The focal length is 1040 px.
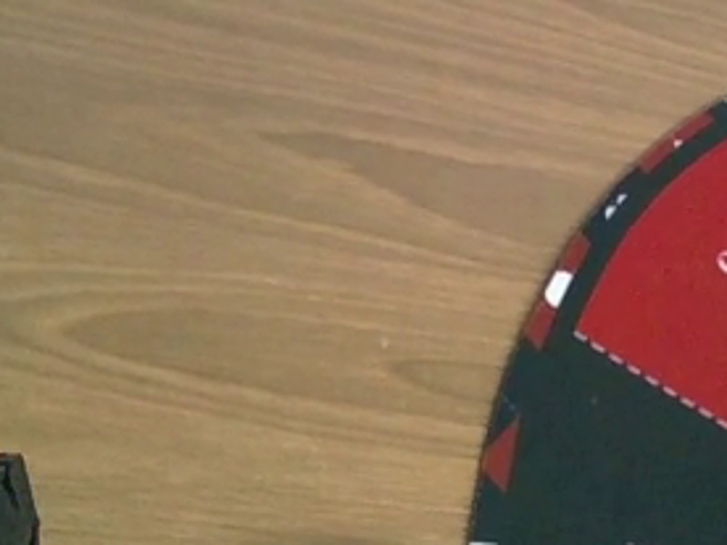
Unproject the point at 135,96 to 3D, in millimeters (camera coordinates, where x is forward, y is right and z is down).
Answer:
(341, -73, -57)

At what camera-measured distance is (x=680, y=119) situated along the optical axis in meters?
0.397

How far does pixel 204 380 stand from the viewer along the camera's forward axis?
0.319m

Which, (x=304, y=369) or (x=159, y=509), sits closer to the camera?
(x=159, y=509)

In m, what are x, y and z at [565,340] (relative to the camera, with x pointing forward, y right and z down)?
(0.351, 0.069, 0.023)

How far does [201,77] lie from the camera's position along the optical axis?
1.147ft

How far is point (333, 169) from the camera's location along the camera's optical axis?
35.1 cm

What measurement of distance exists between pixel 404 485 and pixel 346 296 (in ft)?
0.202

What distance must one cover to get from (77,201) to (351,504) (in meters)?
0.123

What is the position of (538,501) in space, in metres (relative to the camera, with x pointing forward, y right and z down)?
(0.331, 0.056, 0.072)

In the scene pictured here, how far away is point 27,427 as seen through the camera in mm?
303

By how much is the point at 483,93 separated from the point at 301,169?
0.253 feet

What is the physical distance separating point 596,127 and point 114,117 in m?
0.174

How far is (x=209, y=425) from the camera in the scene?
31.5cm

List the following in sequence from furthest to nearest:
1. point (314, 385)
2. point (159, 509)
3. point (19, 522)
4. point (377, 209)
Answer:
point (377, 209) > point (314, 385) > point (159, 509) > point (19, 522)

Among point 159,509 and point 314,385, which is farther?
point 314,385

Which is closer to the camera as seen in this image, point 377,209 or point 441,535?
point 441,535

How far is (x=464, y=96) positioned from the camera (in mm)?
374

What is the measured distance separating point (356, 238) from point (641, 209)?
110 mm

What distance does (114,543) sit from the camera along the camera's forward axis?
300 millimetres

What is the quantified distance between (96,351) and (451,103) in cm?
14.8

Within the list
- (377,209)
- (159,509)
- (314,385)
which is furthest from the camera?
(377,209)

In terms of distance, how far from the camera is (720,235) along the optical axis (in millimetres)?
383
